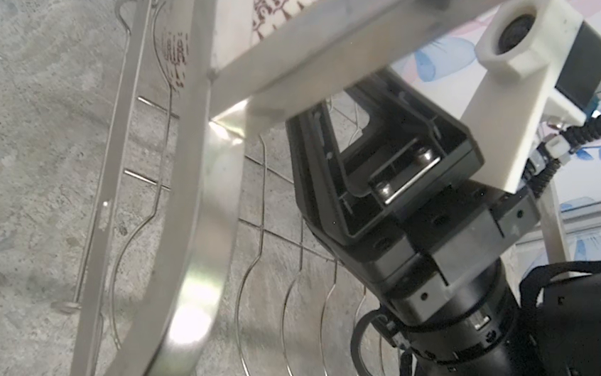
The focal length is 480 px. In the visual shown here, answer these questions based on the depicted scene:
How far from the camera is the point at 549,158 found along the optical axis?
0.226m

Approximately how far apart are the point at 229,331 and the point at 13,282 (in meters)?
0.127

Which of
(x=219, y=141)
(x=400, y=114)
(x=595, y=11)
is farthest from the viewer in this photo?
(x=595, y=11)

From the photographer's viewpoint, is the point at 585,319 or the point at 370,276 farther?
the point at 585,319

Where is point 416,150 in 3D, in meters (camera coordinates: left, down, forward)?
(-0.046, -0.014, 0.198)

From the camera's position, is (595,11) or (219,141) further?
(595,11)

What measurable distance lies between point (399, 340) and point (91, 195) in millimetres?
166

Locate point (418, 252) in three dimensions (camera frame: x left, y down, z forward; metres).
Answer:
(-0.042, 0.022, 0.175)

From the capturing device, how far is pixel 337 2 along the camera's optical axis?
0.089 metres

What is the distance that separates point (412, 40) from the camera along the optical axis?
0.289ft

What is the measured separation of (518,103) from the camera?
0.698ft

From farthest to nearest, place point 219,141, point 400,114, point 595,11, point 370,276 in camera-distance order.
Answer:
point 595,11 → point 400,114 → point 370,276 → point 219,141

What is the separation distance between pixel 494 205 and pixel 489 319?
2.37 inches

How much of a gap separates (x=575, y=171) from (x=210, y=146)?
2.366 feet

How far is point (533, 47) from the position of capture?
0.206 meters

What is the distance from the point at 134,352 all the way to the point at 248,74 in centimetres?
5.8

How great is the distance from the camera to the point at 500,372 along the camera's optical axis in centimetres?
22.2

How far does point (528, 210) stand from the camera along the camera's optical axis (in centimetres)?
17.9

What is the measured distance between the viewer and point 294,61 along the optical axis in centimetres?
9.4

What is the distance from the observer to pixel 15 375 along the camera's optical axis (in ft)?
0.618

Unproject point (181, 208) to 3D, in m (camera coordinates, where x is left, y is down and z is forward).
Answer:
(0.025, 0.004, 0.099)

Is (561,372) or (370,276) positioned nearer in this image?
(370,276)
